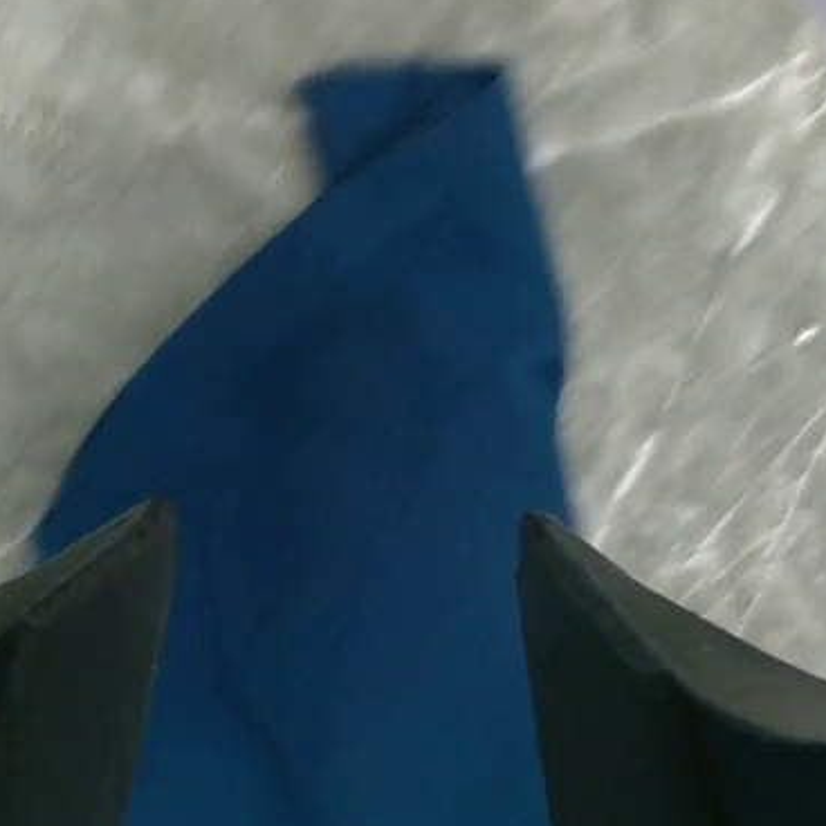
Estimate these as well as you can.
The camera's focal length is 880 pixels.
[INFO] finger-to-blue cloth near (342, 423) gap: 0.15 m
